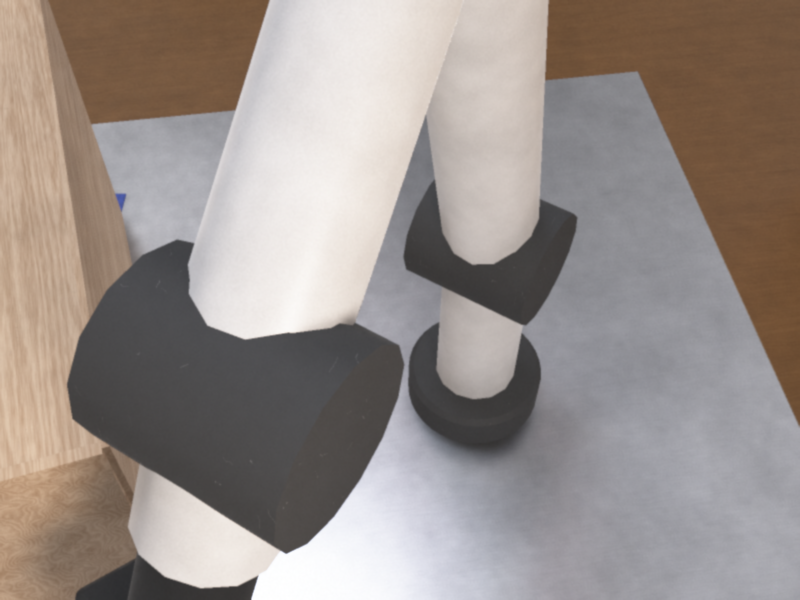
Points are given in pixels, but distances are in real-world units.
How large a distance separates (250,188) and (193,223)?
0.60 m

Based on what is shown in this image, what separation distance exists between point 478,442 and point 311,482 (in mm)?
441

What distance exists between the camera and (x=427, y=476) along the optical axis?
2.379 feet

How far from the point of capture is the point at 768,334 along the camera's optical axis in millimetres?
1546

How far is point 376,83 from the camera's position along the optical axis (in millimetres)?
293

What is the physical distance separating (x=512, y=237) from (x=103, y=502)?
27.1cm

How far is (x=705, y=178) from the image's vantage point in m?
1.76

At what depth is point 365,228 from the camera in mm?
308

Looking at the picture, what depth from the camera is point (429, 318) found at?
814 mm

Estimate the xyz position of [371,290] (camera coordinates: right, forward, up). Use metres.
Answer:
(-0.025, 0.832, 0.008)

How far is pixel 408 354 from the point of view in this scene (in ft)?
2.60

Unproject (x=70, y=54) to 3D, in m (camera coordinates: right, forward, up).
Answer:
(-0.686, 1.961, 0.511)

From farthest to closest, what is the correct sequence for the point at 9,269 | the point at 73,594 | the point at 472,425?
the point at 472,425
the point at 73,594
the point at 9,269

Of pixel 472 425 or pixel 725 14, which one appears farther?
pixel 725 14

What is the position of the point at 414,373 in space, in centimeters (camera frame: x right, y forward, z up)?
(1.1, 74.0, -5.8)

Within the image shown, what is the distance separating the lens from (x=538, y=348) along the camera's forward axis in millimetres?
796

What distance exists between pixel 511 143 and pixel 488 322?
0.19m

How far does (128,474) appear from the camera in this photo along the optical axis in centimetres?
47.6

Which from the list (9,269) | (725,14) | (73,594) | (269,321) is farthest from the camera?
(725,14)

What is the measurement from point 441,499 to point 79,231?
0.34 meters

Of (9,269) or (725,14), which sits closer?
(9,269)

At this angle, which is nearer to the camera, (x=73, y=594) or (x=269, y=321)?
(x=269, y=321)

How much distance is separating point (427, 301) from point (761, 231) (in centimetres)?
106.3
